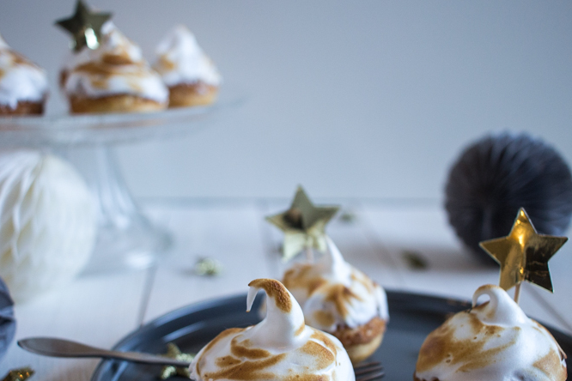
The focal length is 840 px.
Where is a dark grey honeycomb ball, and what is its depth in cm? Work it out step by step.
Pixel: (508, 189)
Opposite edges: (445, 204), (570, 175)
Apparent size = √((570 − 445)² + (204 − 175)²) = 128 px
Real size ≈ 8.6 cm
Distance = focal length × real size ÷ apparent size = 840 × 8.6 ÷ 128 = 56.4 cm
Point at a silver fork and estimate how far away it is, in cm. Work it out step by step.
Pixel: (149, 358)
Opposite edges: (17, 342), (383, 373)
Apparent size = √((383 − 17)² + (373 − 342)²) = 367 px
Real size ≈ 17.8 cm
Distance = focal length × real size ÷ apparent size = 840 × 17.8 ÷ 367 = 40.7 cm
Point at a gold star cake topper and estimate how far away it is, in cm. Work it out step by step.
Pixel: (524, 255)
Opposite edges: (517, 301), (522, 208)
Apparent size = √((522 − 517)² + (301 − 208)²) = 93 px
Real size ≈ 4.3 cm
Distance = focal length × real size ÷ apparent size = 840 × 4.3 ÷ 93 = 38.8 cm
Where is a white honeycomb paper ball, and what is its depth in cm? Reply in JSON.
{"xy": [21, 218], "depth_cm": 50.4}
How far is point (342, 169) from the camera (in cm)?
75.9
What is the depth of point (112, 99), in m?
0.53
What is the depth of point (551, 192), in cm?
56.0
